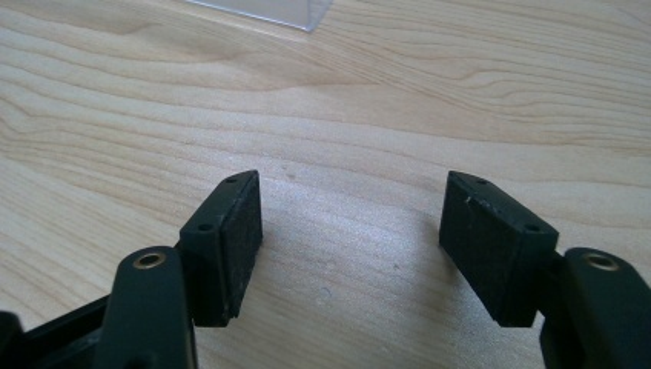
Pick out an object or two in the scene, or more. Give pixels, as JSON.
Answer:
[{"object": "clear rack", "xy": [269, 8]}]

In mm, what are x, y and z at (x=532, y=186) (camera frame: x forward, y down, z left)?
(119, 1, -74)

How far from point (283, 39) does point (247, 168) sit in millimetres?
71

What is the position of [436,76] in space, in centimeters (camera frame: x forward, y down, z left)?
(14.4, -4.7, -4.9)

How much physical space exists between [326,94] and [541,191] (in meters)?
0.089

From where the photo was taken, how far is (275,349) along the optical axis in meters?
0.094

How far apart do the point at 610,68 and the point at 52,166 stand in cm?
23.3

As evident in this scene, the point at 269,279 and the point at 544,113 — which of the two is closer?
the point at 269,279

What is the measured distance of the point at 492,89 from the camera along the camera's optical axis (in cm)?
14.1

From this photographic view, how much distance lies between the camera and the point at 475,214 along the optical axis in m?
0.078

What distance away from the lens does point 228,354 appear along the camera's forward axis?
94 millimetres

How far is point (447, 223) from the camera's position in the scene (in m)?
0.093

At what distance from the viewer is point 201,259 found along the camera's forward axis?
6.6 cm

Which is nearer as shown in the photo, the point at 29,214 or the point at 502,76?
the point at 29,214

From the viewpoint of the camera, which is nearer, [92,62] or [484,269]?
[484,269]

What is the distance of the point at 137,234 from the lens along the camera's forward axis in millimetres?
110

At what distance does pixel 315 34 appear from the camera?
0.157 metres

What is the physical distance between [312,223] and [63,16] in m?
0.166
